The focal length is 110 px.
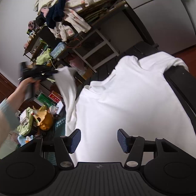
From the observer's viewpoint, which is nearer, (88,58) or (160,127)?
(160,127)

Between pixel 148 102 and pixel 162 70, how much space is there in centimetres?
10.7

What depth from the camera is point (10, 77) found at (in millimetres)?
2083

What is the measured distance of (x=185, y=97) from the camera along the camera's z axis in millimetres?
184

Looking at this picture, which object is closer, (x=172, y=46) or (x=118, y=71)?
(x=118, y=71)

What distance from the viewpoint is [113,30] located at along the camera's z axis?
1331 millimetres

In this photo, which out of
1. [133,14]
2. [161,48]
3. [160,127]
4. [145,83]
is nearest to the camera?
[160,127]

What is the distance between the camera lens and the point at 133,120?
0.243 meters

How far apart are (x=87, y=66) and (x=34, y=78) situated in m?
1.287

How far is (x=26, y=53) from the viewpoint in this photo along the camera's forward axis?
5.208 feet

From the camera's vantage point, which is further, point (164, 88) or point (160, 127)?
point (164, 88)

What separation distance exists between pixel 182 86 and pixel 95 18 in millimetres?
994

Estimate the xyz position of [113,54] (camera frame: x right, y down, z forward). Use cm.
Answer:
(20.5, -58.8, 141.2)

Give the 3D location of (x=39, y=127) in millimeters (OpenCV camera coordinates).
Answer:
(-338, 167, 567)

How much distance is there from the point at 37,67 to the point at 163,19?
1049 millimetres

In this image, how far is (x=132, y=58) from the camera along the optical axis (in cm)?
36.9

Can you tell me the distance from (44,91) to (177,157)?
8.460ft

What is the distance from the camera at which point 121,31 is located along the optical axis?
1.337 m

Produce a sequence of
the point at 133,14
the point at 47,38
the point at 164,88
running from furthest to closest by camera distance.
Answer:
the point at 47,38 → the point at 133,14 → the point at 164,88

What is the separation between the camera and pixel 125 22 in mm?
1235

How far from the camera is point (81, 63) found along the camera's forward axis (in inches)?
59.35

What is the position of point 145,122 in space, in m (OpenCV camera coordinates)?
(0.100, 0.051, 0.217)

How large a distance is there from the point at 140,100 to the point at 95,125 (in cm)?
14.9
